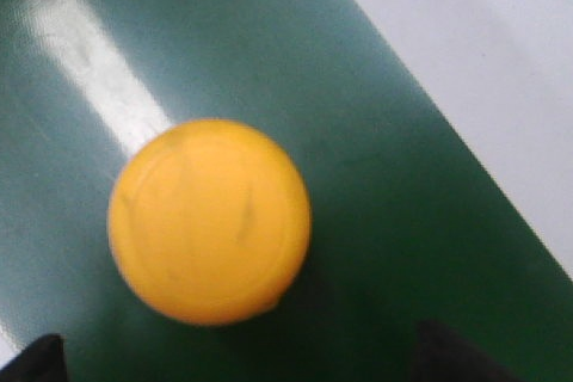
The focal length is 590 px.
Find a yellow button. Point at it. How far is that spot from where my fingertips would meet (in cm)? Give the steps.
Where the fingertips would meet: pixel (249, 375), depth ~ 11.7 cm
Yellow button: pixel (210, 207), depth ~ 11.3 cm
Ahead = object depth - fingertip depth = 11.3 - 11.7 = -0.4 cm
Right of the fingertips ~ -0.8 cm
Down from the fingertips ~ -3.3 cm
Distance = sqrt(ahead**2 + right**2 + down**2) = sqrt((-0.4)**2 + (-0.8)**2 + (-3.3)**2) = 3.4 cm
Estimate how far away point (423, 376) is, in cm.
10.9
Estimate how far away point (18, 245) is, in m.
0.178
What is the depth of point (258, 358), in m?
0.177
